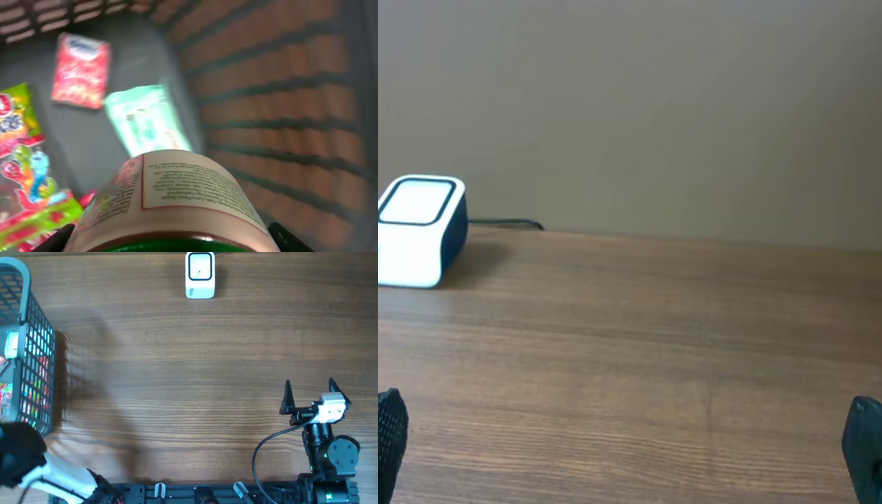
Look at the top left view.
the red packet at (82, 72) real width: 5.5 cm
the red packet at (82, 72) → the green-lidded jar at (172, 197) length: 25.1 cm
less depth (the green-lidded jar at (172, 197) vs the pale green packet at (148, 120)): The green-lidded jar
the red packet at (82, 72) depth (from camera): 28.2 cm
